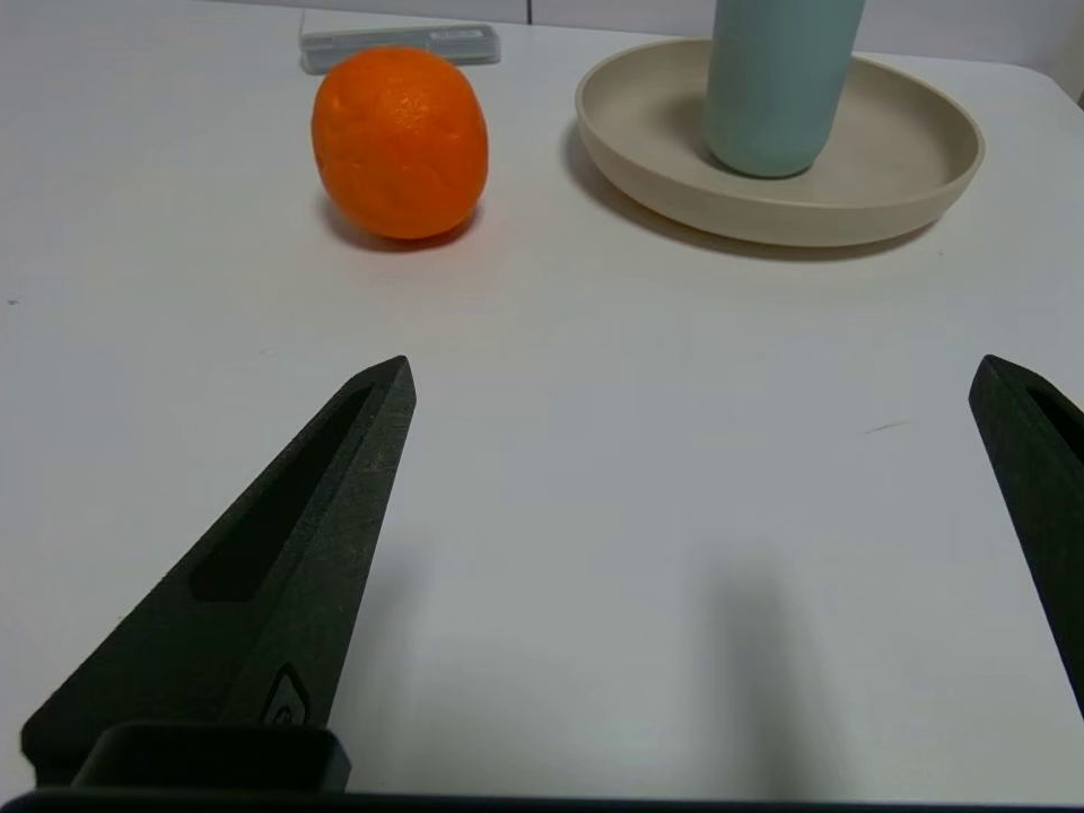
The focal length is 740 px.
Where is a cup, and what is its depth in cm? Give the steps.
Location: (779, 37)
Opposite edges: (709, 77), (840, 91)
Span in pixels = √((840 - 709)² + (91 - 77)²) = 132 px
Physical span ≈ 6.5 cm
Distance = focal length · physical span / span in pixels = 740 · 6.5 / 132 = 36.4 cm
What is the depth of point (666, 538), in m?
0.222
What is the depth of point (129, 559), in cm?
20.3
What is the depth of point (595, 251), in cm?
34.6
